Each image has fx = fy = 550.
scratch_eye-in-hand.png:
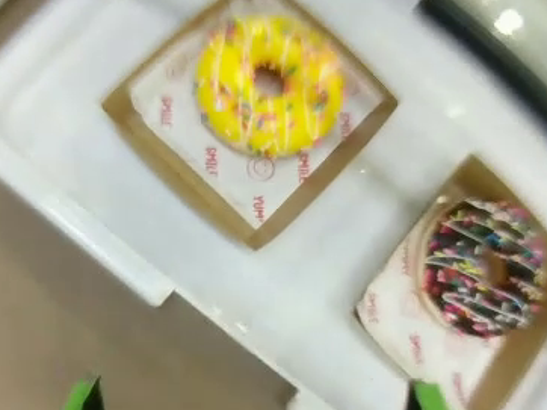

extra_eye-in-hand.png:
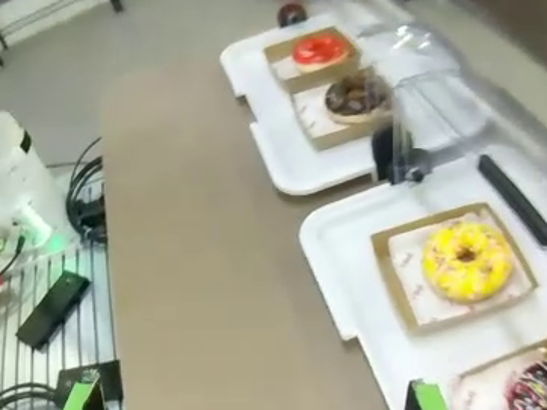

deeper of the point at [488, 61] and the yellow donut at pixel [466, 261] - the point at [488, 61]
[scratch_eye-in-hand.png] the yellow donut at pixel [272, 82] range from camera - 33.8 cm
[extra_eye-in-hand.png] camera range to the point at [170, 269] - 67.6 cm
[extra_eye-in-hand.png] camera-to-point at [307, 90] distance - 86.7 cm
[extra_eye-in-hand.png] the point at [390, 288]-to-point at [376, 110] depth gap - 20.4 cm
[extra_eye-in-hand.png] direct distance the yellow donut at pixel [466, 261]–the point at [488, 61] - 208.9 cm
